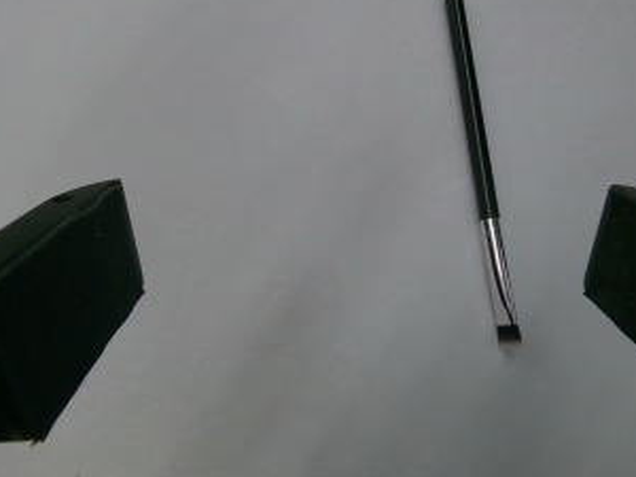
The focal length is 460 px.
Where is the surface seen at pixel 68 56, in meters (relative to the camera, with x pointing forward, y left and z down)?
(0.202, 0.107, -0.079)

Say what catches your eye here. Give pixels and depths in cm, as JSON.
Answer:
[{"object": "brush", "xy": [480, 168], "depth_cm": 18.0}]

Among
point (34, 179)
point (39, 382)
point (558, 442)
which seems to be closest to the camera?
point (39, 382)

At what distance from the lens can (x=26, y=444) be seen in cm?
17.5

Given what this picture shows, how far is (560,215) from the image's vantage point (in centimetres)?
17.8

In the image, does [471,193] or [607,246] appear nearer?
[607,246]

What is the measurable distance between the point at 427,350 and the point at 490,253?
4.5cm

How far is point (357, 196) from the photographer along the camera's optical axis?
0.184m

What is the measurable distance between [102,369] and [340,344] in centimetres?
9.1

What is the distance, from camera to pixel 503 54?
0.191 meters

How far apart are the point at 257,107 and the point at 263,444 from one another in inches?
5.23

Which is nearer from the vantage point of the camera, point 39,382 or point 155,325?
point 39,382

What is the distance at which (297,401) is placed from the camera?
172 mm

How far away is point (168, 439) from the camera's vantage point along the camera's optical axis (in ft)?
0.566

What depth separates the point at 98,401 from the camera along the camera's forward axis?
17.6 cm

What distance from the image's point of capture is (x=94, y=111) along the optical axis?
19.7 centimetres

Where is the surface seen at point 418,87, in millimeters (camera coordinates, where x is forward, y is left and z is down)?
(190, -42, -63)

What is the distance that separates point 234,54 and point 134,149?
5.8cm
